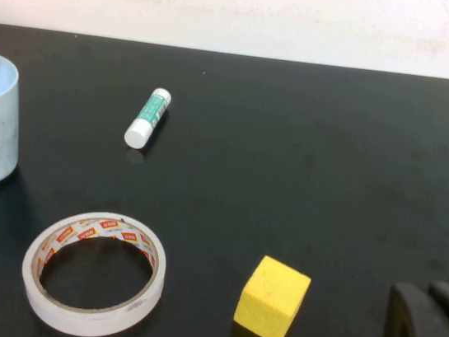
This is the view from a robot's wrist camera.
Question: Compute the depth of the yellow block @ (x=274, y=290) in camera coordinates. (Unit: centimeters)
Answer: About 31.1 cm.

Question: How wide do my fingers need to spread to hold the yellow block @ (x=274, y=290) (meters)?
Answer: About 0.035 m.

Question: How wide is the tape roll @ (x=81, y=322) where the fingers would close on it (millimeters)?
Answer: About 88 mm.

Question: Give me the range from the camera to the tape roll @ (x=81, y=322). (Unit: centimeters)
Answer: About 29.8 cm.

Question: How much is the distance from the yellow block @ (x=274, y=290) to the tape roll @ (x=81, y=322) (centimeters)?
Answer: About 11.8 cm.

